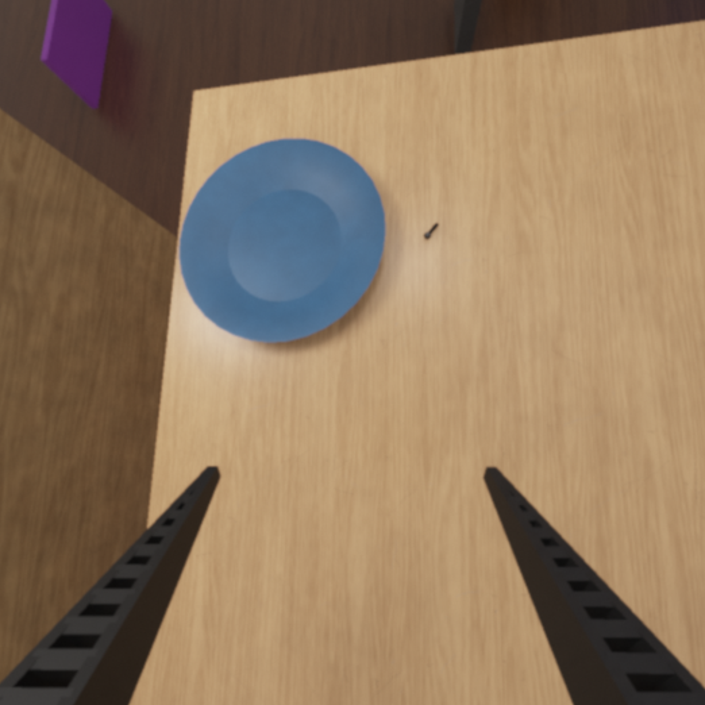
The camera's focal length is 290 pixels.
I need to know: is point [291, 427] over 50 cm from the camera?
A. Yes
B. No
B. No
What depth does the camera see the plate at [281, 239] at?
A. 38.6 cm
B. 22.2 cm
A. 38.6 cm
When you look at this picture and think about how far things are from the camera, which would you say is nearer, point [671, 463] or point [651, 84]?
A. point [671, 463]
B. point [651, 84]
A. point [671, 463]
How much extra depth does point [155, 112] have over point [423, 270]?
A. 38.6 cm
B. 129.2 cm
C. 57.8 cm
D. 86.4 cm
B. 129.2 cm
how far is it the plate at [281, 239] to point [366, 378]
A. 42.6 cm
B. 21.2 cm
B. 21.2 cm
Can you estimate how far point [380, 363] is from point [291, 427]?
A. 13.1 cm
B. 27.4 cm
A. 13.1 cm
What depth does the camera see point [366, 378] at?
A. 34.8 cm
B. 23.7 cm
A. 34.8 cm
